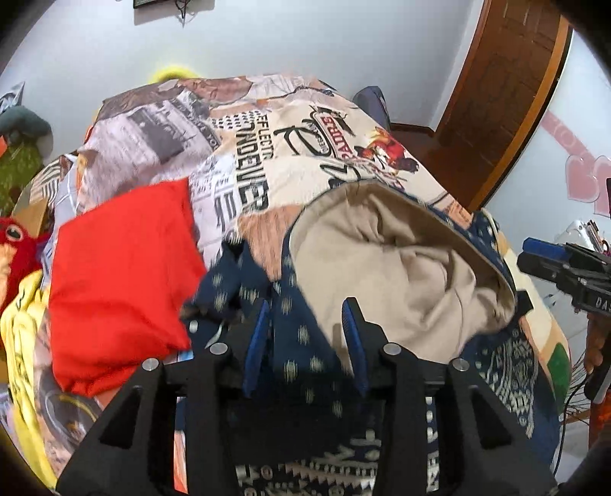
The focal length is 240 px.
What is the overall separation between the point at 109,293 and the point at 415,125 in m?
2.28

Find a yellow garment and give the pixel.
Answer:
(23, 324)

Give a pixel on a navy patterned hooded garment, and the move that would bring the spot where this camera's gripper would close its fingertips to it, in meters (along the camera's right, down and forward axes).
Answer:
[305, 343], offset (0.000, 0.026, 0.007)

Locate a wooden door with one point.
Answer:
(508, 95)

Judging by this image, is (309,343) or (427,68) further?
(427,68)

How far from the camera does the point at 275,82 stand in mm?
527

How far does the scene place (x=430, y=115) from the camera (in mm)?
1694

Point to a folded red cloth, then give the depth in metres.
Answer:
(114,275), 0.200 metres

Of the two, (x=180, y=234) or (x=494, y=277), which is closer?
(x=494, y=277)

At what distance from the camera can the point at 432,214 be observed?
197mm

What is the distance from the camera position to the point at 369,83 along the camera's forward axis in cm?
129.1

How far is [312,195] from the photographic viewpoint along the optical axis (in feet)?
0.97

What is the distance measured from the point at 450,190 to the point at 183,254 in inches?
64.44

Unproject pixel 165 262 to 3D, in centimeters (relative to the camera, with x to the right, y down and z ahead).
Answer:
(-14.9, 1.8, 21.6)

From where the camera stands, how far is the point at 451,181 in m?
1.43

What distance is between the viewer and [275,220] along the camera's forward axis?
0.892ft

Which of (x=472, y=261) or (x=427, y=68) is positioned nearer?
(x=472, y=261)

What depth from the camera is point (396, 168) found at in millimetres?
465

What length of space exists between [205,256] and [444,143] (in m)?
2.20

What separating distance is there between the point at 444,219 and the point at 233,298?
196 millimetres

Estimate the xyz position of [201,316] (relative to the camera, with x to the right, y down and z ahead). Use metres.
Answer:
(-0.094, 0.064, 0.189)
